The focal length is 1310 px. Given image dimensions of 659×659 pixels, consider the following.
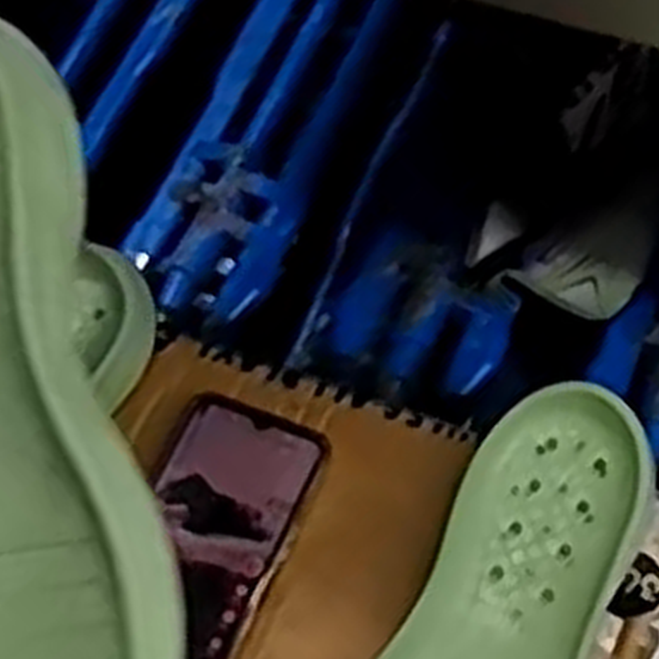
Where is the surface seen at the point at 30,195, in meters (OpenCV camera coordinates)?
(-0.084, -0.038, 0.383)

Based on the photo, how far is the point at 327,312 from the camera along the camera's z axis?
73.6 centimetres

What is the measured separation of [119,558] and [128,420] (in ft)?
0.976

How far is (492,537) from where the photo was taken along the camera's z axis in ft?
1.965

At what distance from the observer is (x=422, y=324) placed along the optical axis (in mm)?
711

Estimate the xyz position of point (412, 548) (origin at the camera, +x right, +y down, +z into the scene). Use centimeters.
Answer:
(4.0, 10.4, 62.9)

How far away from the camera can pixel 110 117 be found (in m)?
0.828

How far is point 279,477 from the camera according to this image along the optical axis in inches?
25.12

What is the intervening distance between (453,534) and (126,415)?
18.7cm

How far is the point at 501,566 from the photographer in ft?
1.954

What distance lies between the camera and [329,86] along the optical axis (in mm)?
805

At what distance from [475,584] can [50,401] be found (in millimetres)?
271

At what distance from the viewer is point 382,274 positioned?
29.12 inches

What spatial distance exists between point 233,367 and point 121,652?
0.306 meters

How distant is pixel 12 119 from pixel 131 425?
31.3 centimetres

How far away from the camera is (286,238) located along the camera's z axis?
765mm

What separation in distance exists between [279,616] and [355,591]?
0.122ft

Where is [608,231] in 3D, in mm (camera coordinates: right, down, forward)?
(147, -52, 678)
